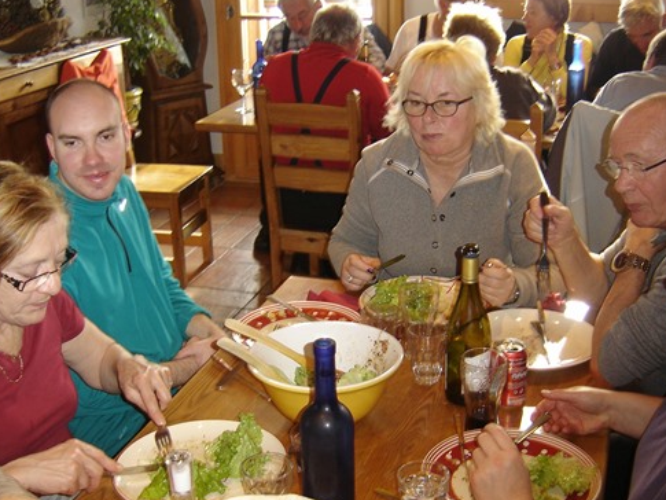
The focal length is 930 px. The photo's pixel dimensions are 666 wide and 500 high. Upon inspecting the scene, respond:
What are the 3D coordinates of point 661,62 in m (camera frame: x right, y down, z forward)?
(1.31, -0.75, 3.70)

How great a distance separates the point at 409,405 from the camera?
1862 mm

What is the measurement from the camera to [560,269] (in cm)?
236

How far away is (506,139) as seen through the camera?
8.41ft

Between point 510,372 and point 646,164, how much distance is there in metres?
0.65

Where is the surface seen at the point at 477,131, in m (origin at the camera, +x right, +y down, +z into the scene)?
(0.39, -0.32, 2.52)

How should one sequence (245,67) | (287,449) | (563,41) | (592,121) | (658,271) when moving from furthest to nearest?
(245,67), (563,41), (592,121), (658,271), (287,449)

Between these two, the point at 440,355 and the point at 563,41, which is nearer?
the point at 440,355

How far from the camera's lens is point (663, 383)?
2.03 metres

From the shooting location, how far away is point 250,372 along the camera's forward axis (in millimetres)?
1952

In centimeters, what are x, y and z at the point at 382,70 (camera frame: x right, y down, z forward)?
(30, -108, 566)

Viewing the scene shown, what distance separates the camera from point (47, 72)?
14.9 ft

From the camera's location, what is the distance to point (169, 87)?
5766 mm

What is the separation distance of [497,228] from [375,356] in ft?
2.41

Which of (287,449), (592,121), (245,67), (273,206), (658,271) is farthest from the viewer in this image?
(245,67)

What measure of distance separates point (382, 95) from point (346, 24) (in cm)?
34

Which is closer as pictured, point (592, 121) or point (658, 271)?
point (658, 271)

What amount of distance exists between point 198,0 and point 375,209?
369 cm

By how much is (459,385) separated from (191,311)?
3.03 ft

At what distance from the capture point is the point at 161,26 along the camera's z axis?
554 cm

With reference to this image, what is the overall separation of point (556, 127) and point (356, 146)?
3.42 feet

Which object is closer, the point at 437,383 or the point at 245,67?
the point at 437,383

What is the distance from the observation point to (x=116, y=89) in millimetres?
4895
